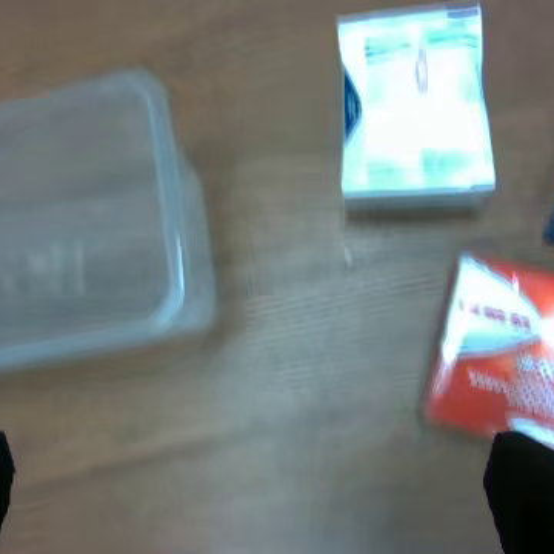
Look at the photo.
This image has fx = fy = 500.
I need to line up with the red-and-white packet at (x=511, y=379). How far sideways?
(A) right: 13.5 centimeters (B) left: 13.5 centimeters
A
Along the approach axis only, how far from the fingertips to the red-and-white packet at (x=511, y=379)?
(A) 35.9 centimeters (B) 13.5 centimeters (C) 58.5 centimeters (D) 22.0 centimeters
B
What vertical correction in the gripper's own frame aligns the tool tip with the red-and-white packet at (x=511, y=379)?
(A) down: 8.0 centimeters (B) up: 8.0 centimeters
A
